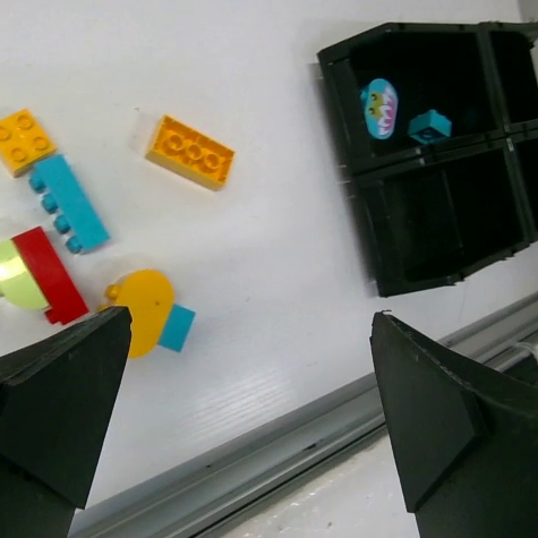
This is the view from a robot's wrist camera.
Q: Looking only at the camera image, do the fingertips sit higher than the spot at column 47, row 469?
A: Yes
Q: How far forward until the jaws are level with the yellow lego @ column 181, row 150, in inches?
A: About 8.3 in
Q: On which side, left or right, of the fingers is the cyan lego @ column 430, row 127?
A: Right
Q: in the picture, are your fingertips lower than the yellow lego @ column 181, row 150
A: Yes
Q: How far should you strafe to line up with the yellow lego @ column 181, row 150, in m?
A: Left 0.062 m
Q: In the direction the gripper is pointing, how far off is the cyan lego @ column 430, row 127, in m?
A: About 0.340 m
